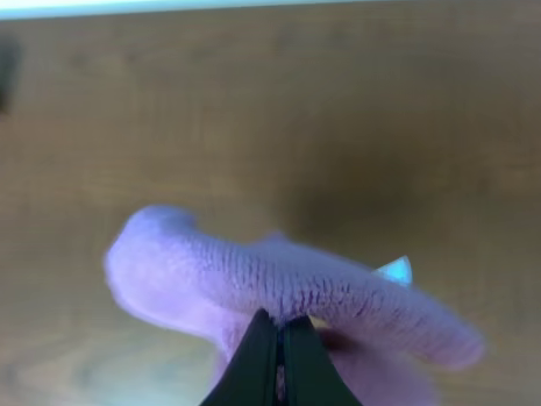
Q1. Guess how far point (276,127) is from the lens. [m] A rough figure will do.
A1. 0.55 metres, roughly.

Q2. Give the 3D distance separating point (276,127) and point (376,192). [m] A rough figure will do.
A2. Just about 0.17 metres.

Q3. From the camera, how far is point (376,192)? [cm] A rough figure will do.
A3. Estimated at 51 centimetres.

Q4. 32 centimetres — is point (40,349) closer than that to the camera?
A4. no

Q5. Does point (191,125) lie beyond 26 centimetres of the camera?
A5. yes

